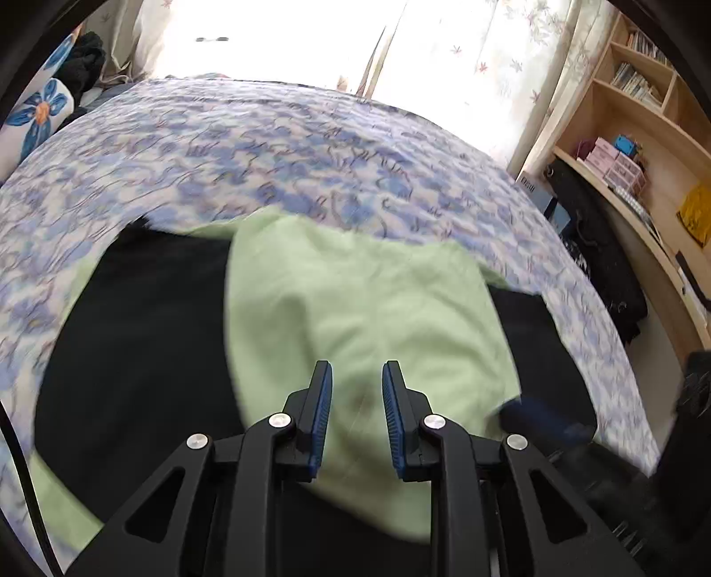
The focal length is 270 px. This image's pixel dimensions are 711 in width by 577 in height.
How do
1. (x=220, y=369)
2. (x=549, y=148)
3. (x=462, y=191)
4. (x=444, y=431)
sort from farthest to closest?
(x=549, y=148), (x=462, y=191), (x=220, y=369), (x=444, y=431)

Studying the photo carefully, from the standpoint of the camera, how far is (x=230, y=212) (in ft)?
0.890

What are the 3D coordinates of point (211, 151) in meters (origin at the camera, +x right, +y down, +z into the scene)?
(-0.220, -0.232, 0.335)

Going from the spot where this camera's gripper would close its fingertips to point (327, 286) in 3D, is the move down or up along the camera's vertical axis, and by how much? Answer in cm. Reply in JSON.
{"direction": "up", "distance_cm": 4.5}

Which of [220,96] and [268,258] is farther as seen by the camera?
[220,96]

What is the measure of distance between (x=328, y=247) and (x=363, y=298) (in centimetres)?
6.6

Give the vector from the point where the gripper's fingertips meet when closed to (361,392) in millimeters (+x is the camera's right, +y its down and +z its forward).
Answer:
(4, 14, 10)

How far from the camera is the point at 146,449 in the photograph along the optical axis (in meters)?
0.108

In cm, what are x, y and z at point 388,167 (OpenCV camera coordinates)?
(6.3, -24.7, 45.9)

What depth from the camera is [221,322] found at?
0.182 metres

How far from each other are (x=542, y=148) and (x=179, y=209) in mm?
1411

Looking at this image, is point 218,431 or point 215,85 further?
point 215,85

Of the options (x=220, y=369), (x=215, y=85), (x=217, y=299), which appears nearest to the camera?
(x=220, y=369)

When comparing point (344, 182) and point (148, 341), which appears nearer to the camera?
point (148, 341)

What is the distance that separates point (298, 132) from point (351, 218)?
257mm

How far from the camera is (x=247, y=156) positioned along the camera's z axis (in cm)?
34.8

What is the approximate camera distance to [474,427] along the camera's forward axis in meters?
0.154

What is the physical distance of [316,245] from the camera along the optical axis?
231 mm

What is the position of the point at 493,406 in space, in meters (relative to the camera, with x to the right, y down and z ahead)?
(0.102, 0.077, 0.171)

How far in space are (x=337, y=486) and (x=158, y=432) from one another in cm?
11.0

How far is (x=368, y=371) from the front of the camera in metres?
0.147

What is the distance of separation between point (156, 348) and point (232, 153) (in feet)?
1.067

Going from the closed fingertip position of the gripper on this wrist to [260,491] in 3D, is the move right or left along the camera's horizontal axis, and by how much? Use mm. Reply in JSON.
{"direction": "left", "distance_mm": 21}

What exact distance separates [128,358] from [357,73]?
1.188m

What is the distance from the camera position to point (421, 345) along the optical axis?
193 mm

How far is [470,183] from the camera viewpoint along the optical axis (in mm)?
562

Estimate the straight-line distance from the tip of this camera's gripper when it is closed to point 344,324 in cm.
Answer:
3.9
